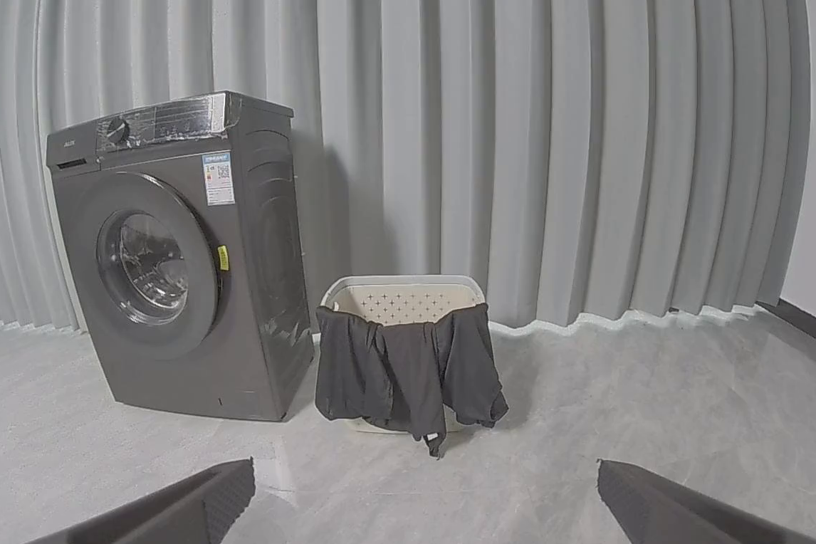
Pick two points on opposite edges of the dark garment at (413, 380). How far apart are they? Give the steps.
Actual span: about 40.9 cm
Opposite edges: (318, 383), (498, 379)
Span in the image = sqrt((498 - 318)^2 + (383 - 379)^2) = 180 px
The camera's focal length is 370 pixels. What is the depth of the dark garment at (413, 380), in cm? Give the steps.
Distance = focal length * actual span / span in the image = 370 * 40.9 / 180 = 84.1 cm
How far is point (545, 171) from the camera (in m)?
1.294
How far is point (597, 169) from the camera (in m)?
1.300
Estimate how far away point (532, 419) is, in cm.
97.1
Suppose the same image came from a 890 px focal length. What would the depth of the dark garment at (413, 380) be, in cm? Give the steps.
Distance = focal length * actual span / span in the image = 890 * 40.9 / 180 = 202.2 cm
